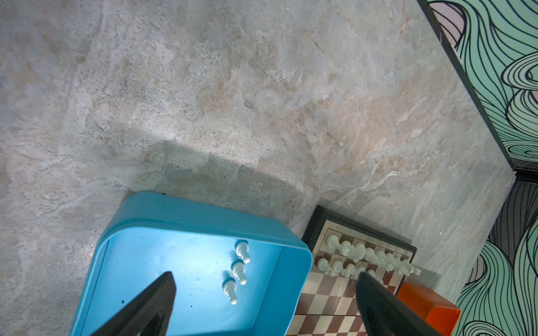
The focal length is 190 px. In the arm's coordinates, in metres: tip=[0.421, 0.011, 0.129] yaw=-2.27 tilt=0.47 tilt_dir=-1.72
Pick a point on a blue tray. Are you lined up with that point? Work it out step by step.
Blue tray: pixel (203, 209)
Going straight down, the gripper lands at: (217, 198)
Error right in the image ≈ -0.017 m
Error up in the image ≈ -0.001 m
Image right, in the arm's axes = (cos(yaw), sin(yaw)) = (cos(-2.27), sin(-2.27)) = (-0.644, -0.765)
Image up, in the arm's axes = (-sin(yaw), cos(yaw)) = (0.765, -0.644)
Move = error right * image right + error up * image up = -0.017 * (-0.644, -0.765) + (-0.001) * (0.765, -0.644) = (0.010, 0.014) m
Goal = tip + move = (0.421, 0.011) + (0.010, 0.014) = (0.431, 0.025) m
Length of the move = sqrt(0.010^2 + 0.014^2) = 0.017 m
Lined up (within 0.02 m)? 0.017 < 0.02, so yes
